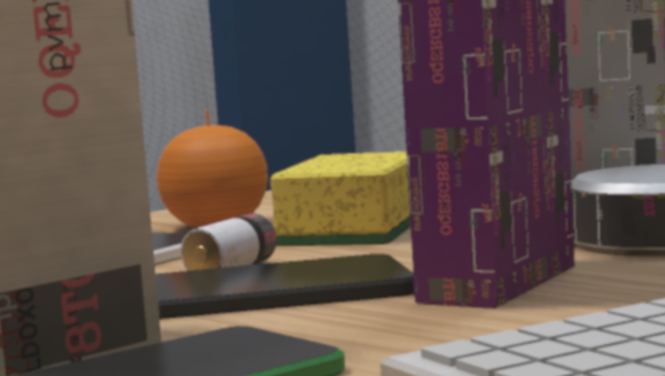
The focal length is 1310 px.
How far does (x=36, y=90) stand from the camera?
461mm

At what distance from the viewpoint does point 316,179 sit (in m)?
0.723

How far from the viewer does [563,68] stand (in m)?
0.606

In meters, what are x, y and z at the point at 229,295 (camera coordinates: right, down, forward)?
(-0.045, 0.046, 0.565)

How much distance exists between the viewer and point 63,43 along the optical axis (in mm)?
468

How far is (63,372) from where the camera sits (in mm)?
446

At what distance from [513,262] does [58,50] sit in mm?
212

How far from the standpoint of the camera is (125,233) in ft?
1.607

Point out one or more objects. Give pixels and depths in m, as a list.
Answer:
- battery (229, 244): 0.645 m
- phone (281, 285): 0.578 m
- sponge (341, 200): 0.721 m

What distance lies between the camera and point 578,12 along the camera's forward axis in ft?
2.336

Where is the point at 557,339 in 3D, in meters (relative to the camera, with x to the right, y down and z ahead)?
(0.071, 0.048, 0.417)

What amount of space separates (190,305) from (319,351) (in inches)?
4.75

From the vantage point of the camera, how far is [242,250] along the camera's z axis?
654mm
